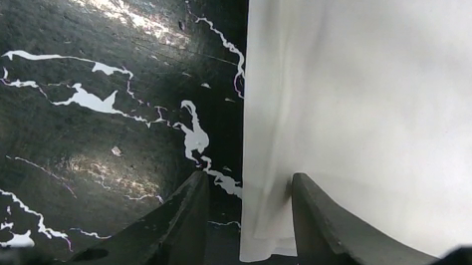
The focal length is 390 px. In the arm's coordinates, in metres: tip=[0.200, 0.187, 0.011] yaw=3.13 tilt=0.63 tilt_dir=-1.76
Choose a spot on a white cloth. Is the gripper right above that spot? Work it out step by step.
White cloth: at (408, 76)
Going straight down, the gripper lands at: (248, 176)
Offset right in the image: about 0.062 m
Offset up in the image: about 0.038 m
Image right, in the arm's axes = (cos(yaw), sin(yaw)) = (cos(3.13), sin(3.13)) = (-1.000, 0.012)
Image up, in the arm's axes = (-sin(yaw), cos(yaw)) = (-0.012, -1.000)
Move = offset right * image right + offset up * image up = 0.062 * (-1.000, 0.012) + 0.038 * (-0.012, -1.000) = (-0.062, -0.037) m
New position = tip + move = (0.200, 0.187) + (-0.062, -0.037) = (0.138, 0.150) m
Length of the move = sqrt((-0.062)^2 + (-0.037)^2) = 0.072 m
Lined up (within 0.02 m)? 0.072 >= 0.02, so no
